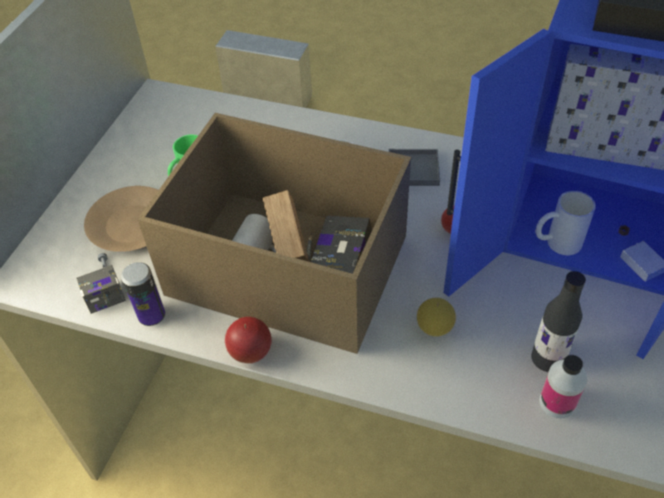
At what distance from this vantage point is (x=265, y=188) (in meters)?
1.573

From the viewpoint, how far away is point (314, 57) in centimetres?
339.0

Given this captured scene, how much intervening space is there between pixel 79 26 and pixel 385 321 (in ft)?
2.950

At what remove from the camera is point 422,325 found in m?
1.346

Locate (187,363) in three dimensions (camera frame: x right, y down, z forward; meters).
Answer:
(-0.458, 0.363, 2.370)

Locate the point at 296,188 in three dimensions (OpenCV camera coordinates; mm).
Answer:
(-72, -123, 1536)

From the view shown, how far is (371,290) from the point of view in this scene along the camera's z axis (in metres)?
1.330

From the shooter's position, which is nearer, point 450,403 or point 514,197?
point 450,403

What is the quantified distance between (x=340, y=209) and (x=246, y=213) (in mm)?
207

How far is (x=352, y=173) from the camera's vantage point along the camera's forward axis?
56.84 inches

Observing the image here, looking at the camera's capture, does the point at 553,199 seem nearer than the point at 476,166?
No

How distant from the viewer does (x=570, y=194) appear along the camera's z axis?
143.7 centimetres

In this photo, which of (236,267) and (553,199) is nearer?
(236,267)

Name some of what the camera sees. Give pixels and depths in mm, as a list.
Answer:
- bottle [559,324]: 1214 mm
- box [100,289]: 1402 mm

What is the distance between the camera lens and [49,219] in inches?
63.05

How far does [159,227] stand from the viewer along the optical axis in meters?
1.283

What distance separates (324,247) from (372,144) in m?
0.396

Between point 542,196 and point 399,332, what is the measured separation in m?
0.458
